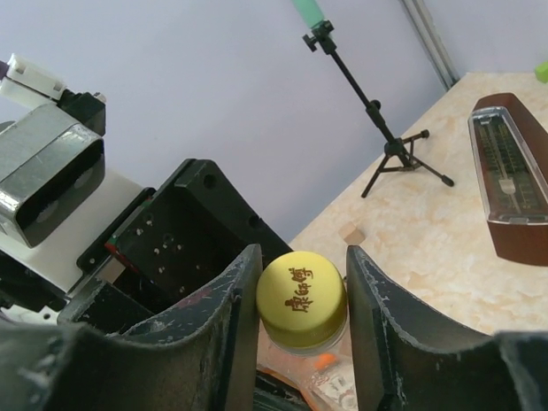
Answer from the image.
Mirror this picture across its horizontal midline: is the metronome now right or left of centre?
right
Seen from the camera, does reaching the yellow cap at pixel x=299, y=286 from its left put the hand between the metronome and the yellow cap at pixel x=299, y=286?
no
